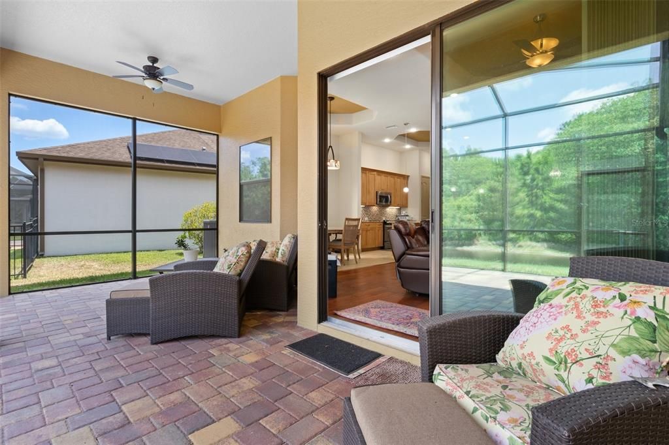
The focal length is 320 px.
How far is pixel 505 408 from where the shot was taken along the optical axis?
1.03 meters

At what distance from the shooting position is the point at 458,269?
87.2 inches

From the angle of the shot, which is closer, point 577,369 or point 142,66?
point 577,369

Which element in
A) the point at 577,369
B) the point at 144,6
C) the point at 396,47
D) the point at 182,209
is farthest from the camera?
the point at 182,209

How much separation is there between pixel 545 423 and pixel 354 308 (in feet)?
9.46

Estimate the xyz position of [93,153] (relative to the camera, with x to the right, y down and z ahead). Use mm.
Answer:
(-4236, -1209, 5598)

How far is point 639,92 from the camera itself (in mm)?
1589

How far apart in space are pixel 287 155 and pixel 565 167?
155 inches

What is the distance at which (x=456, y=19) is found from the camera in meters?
2.11

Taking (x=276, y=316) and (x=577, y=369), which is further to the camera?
(x=276, y=316)

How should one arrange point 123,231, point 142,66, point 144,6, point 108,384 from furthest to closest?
point 123,231 > point 142,66 > point 144,6 > point 108,384

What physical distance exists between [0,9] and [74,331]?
351 cm

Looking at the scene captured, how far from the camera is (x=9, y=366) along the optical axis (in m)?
2.27

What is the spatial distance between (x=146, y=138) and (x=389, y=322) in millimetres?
5396

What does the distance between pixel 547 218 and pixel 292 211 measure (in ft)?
12.4

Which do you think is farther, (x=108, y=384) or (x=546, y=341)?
(x=108, y=384)

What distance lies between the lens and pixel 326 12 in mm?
2865

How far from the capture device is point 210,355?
2.44 m

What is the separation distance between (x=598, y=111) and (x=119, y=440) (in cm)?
291

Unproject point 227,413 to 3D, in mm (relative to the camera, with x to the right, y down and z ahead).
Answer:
(-572, 1023, 1708)

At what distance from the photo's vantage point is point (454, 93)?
2197mm

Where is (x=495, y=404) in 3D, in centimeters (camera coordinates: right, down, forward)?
(53, 60, 105)

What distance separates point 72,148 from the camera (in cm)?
539
